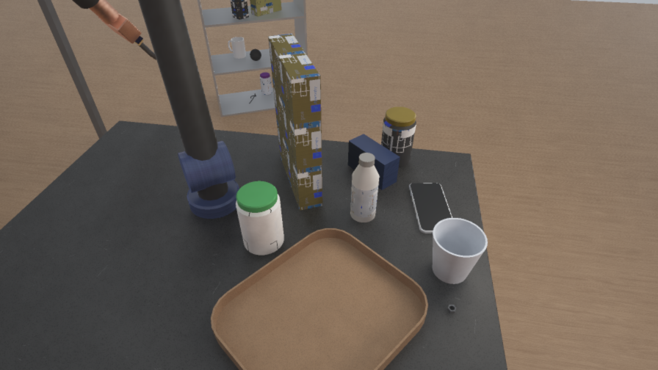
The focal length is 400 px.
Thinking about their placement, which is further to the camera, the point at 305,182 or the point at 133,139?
the point at 133,139

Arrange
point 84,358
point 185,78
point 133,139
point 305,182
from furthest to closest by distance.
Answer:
point 133,139
point 305,182
point 185,78
point 84,358

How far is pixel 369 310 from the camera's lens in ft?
2.217

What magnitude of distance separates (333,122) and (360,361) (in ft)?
6.488

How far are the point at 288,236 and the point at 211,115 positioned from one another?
6.356 feet

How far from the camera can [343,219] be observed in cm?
84.5

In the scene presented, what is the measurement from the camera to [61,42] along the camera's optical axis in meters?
1.800

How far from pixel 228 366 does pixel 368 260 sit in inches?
11.98

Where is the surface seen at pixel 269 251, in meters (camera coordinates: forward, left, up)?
(0.762, 0.113, -0.127)

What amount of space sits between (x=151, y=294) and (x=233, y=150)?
0.444m

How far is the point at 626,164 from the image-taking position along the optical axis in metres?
2.150

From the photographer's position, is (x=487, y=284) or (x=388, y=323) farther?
(x=487, y=284)

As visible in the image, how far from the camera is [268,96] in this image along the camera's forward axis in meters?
2.714

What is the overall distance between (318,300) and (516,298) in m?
1.123

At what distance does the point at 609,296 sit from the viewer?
151.7cm

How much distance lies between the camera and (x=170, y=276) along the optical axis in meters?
0.733

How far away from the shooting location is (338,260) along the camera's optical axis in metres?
0.757

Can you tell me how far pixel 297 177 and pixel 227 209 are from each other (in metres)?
0.167

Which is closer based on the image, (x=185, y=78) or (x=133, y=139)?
(x=185, y=78)

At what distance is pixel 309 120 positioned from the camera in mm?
729

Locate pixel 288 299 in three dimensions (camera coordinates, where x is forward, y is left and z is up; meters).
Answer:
(0.691, 0.069, -0.199)

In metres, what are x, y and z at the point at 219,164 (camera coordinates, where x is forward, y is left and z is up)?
(0.791, 0.216, 0.041)

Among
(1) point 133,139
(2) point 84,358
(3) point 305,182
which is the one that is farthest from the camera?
(1) point 133,139
